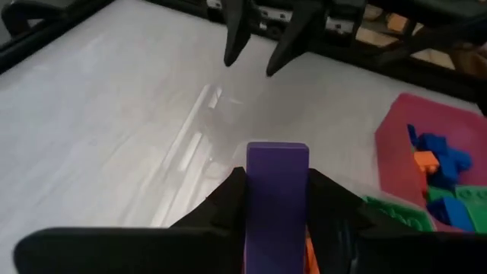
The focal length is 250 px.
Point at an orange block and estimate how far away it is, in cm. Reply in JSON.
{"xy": [428, 164], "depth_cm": 29.9}
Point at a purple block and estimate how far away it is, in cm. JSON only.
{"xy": [278, 160], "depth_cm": 9.5}
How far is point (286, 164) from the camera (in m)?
0.10
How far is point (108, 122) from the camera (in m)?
0.30
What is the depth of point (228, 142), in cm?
31.5
